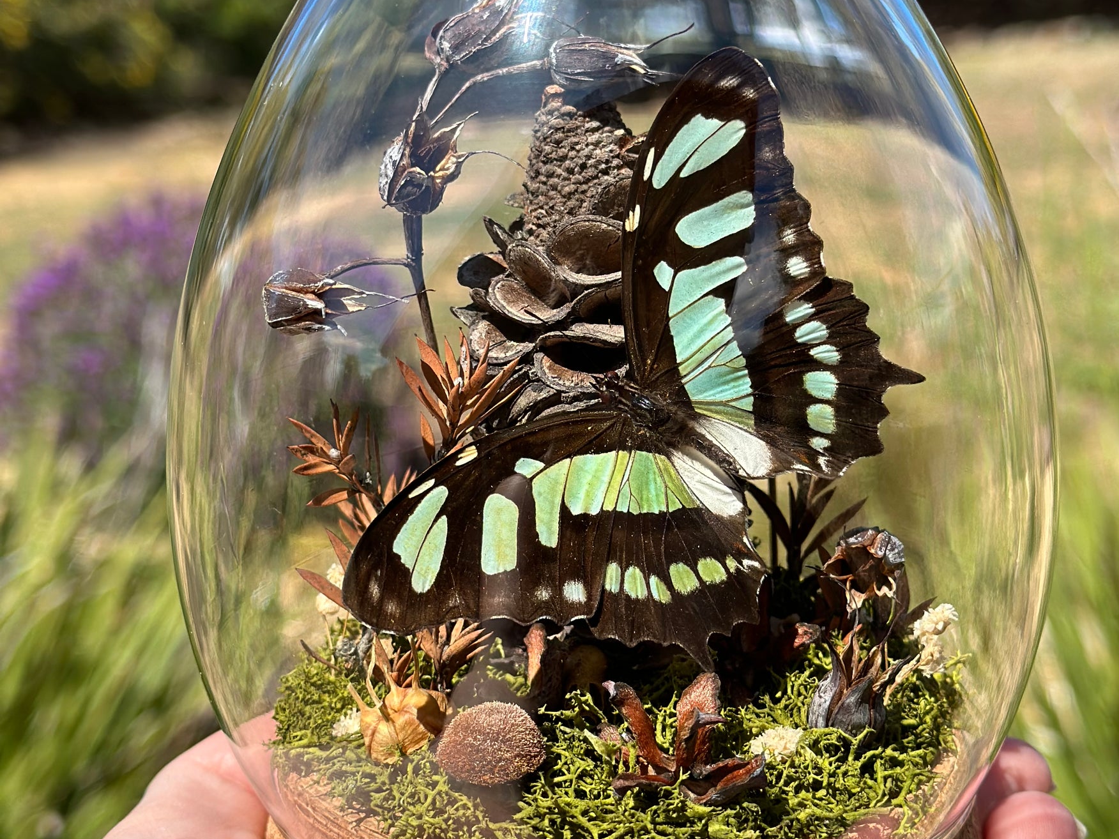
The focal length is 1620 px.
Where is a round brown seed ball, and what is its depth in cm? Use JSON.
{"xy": [489, 745], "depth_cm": 20.4}
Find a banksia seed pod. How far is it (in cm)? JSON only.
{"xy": [557, 261], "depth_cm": 21.9}
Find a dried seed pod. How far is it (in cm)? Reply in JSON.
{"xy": [313, 301], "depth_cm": 21.9}
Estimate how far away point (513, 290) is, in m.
0.217
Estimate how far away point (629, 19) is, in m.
0.227
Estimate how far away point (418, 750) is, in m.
0.212
